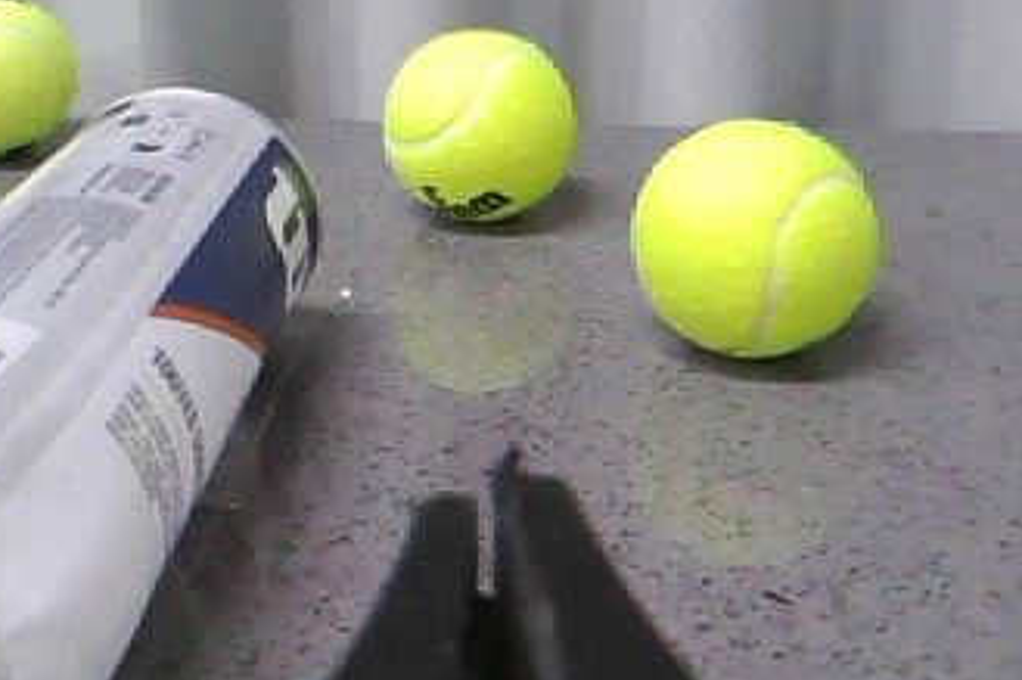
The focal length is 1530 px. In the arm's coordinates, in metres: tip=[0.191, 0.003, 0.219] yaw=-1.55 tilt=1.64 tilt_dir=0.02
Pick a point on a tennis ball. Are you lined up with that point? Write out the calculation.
Tennis ball: pixel (750, 225)
Going straight down, the gripper lands: below the picture
Offset right in the picture: about 0.066 m
Offset up in the picture: about 0.277 m
Picture right, in the arm's axes = (cos(yaw), sin(yaw)) = (cos(-1.55), sin(-1.55)) = (0.021, -1.000)
Picture up, in the arm's axes = (-sin(yaw), cos(yaw)) = (1.000, 0.021)
Move = offset right * picture right + offset up * picture up = 0.066 * (0.021, -1.000) + 0.277 * (1.000, 0.021) = (0.278, -0.060) m
New position = tip + move = (0.191, 0.003) + (0.278, -0.060) = (0.469, -0.057) m
Distance to move = sqrt(0.278^2 + (-0.060)^2) = 0.284 m
Lined up (within 0.02 m)? 0.284 >= 0.02, so no
